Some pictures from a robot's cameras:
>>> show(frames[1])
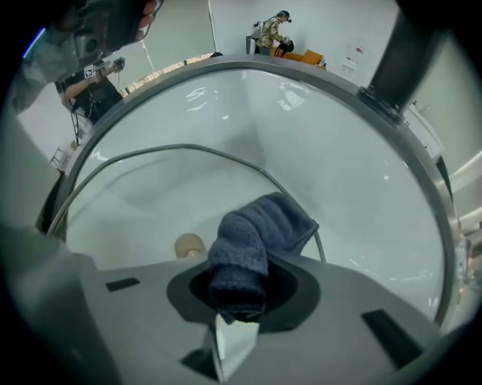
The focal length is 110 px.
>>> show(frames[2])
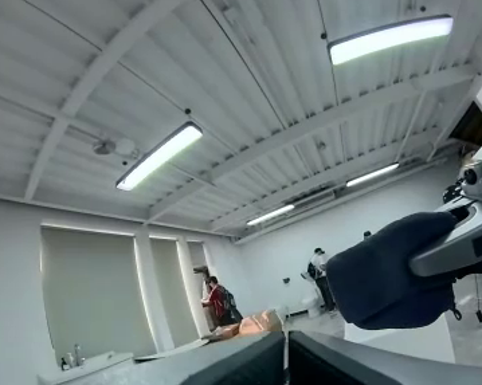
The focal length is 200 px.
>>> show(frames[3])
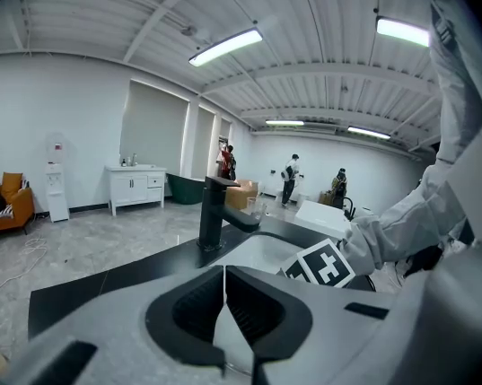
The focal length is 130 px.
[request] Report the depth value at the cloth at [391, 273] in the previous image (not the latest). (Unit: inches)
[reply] about 5.2 inches
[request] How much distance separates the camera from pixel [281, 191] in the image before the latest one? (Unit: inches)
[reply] about 161.0 inches
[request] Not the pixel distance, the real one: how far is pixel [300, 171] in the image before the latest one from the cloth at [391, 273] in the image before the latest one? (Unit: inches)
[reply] about 142.8 inches
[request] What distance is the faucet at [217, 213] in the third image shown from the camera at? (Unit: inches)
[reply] about 10.8 inches
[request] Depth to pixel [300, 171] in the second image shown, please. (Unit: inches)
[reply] about 142.0 inches
